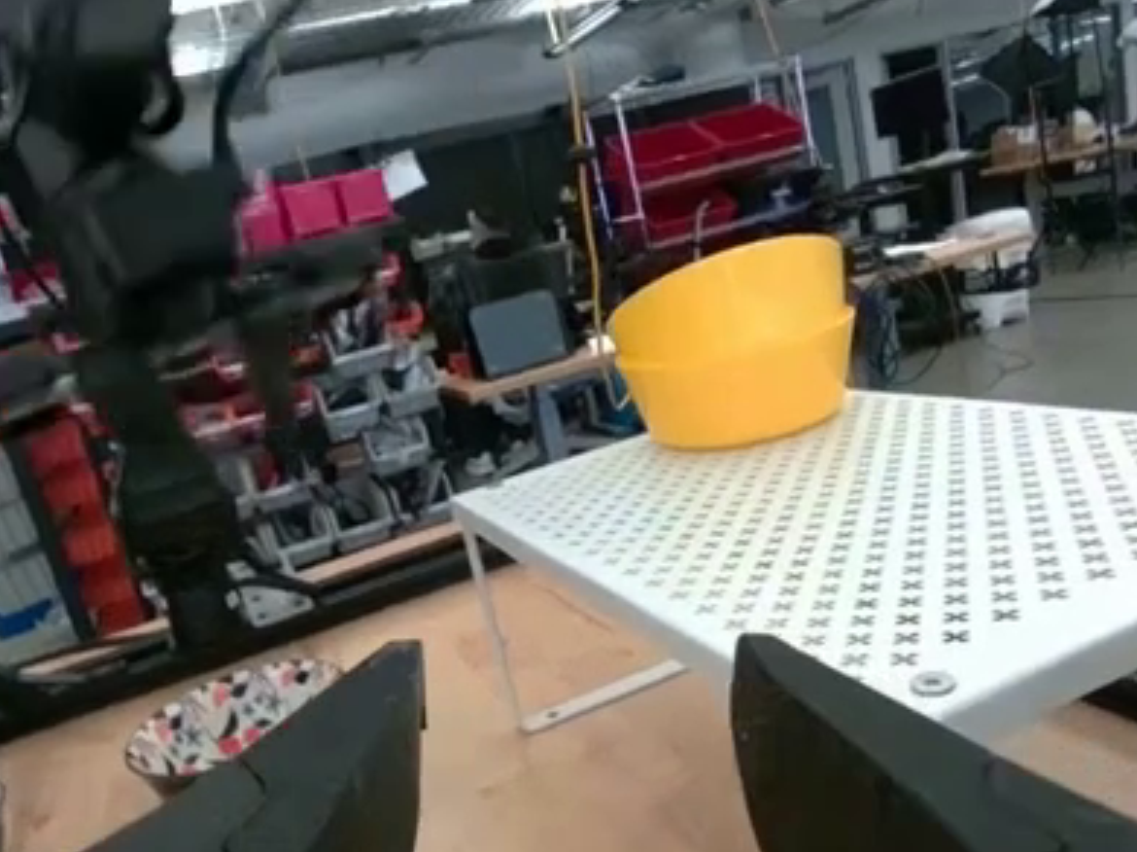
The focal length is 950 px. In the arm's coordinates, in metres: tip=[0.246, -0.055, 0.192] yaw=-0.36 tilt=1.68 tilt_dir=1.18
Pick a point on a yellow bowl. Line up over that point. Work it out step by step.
Yellow bowl: pixel (736, 339)
Spot straight below the gripper: below the picture
Gap right in the picture: about 0.105 m
Gap up in the picture: about 0.334 m
Picture right, in the arm's axes = (cos(yaw), sin(yaw)) = (cos(-0.36), sin(-0.36)) = (0.936, -0.352)
Picture up, in the arm's axes = (-sin(yaw), cos(yaw)) = (0.352, 0.936)
Move = gap right * picture right + gap up * picture up = 0.105 * (0.936, -0.352) + 0.334 * (0.352, 0.936) = (0.216, 0.276) m
Goal = tip + move = (0.246, -0.055) + (0.216, 0.276) = (0.462, 0.221) m
Length of the move = sqrt(0.216^2 + 0.276^2) = 0.350 m
Lined up already (within 0.02 m)? 0.350 >= 0.02, so no
